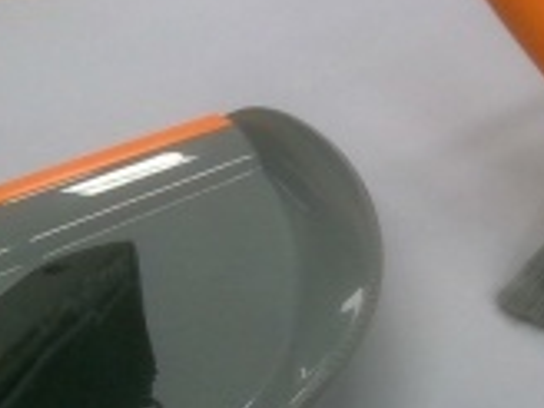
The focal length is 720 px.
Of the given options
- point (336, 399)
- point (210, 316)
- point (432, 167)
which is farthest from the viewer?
point (432, 167)

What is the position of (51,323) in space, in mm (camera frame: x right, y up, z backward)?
(-21, -12, -75)

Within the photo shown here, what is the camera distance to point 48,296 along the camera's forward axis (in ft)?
0.261

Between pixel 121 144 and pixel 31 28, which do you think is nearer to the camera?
pixel 121 144

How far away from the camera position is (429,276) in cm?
21.9

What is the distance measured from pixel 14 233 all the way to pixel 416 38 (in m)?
0.201

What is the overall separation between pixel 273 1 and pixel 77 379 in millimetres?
318

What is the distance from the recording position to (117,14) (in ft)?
1.177

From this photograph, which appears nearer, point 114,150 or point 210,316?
point 210,316

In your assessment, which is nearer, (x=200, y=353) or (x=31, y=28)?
(x=200, y=353)

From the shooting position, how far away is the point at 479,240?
0.232m

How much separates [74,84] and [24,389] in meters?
0.256

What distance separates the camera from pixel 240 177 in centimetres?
25.2

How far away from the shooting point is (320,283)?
0.687 feet

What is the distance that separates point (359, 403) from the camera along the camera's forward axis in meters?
0.185

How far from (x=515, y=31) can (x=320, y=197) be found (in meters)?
0.077

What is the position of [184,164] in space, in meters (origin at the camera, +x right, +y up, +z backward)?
(-0.029, 0.014, -0.257)

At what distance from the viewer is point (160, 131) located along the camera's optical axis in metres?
0.276

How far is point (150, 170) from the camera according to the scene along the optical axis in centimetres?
25.5

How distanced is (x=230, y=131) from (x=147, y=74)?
68mm

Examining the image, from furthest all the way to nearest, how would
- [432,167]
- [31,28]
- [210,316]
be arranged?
1. [31,28]
2. [432,167]
3. [210,316]

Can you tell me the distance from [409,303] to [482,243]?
0.037 m

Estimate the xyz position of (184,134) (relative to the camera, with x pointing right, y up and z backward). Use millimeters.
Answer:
(-31, 25, -271)
